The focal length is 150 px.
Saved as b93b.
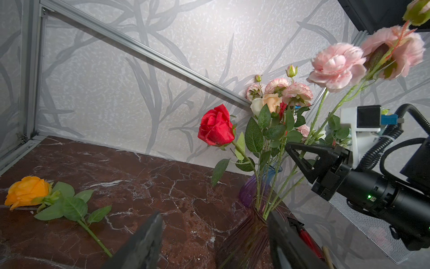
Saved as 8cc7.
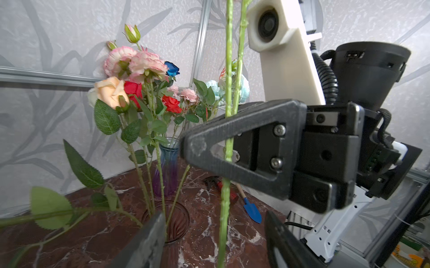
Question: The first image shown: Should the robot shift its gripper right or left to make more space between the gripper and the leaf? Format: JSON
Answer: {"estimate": "right"}

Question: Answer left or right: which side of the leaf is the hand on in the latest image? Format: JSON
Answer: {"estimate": "right"}

